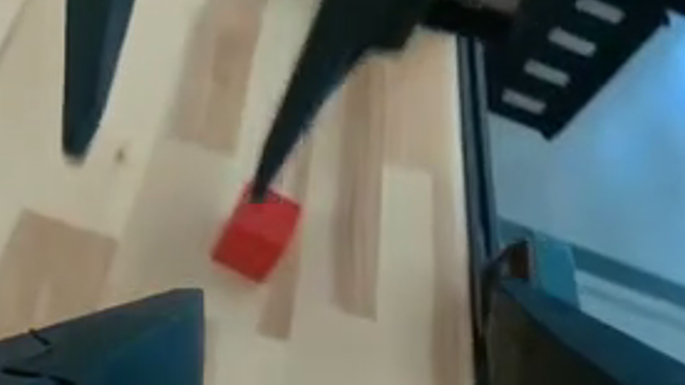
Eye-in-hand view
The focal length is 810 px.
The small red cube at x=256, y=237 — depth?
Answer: 368 millimeters
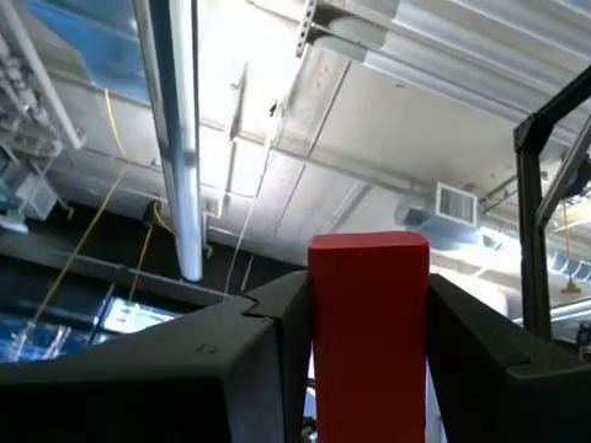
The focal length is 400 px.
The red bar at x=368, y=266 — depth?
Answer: 94 millimeters
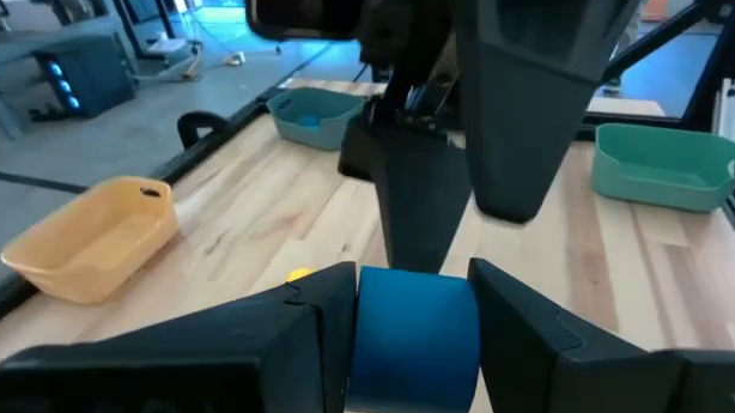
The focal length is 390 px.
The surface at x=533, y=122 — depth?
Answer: 78 millimeters
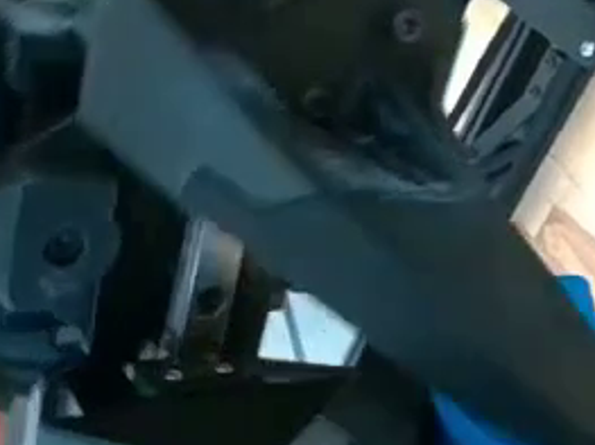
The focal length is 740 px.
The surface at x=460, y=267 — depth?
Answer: 75 millimeters
